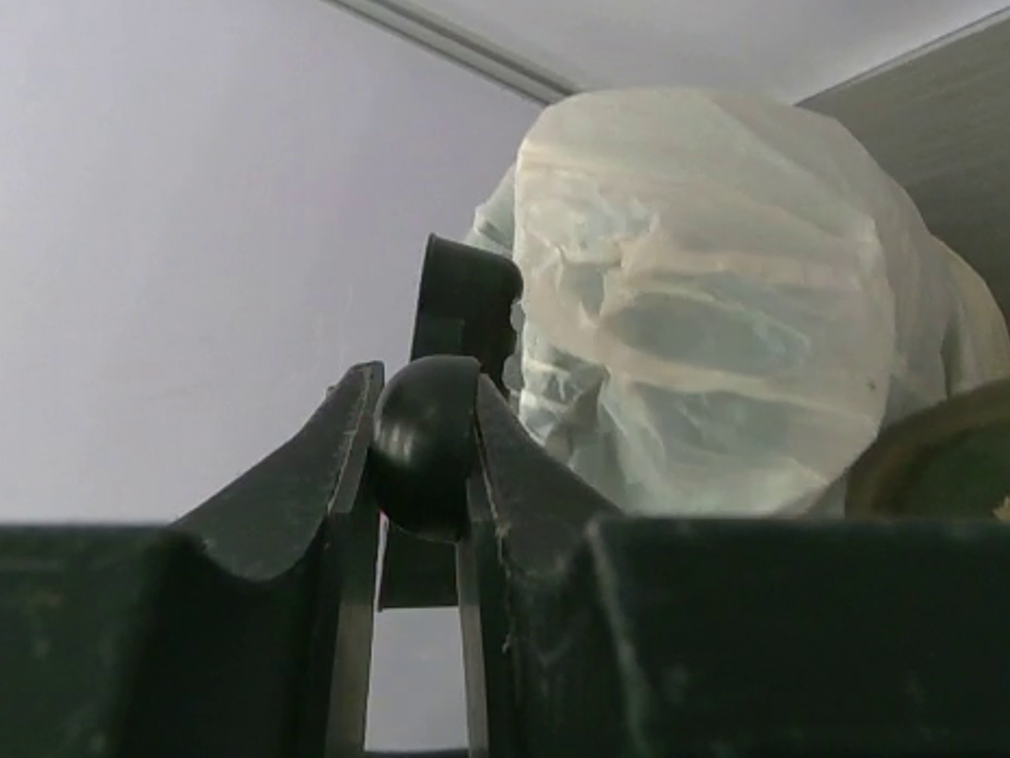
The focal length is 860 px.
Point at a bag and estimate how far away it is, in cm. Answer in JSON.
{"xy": [743, 298], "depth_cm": 29.3}
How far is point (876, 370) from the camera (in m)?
0.306
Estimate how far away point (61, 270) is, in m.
0.794
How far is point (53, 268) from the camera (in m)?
0.792
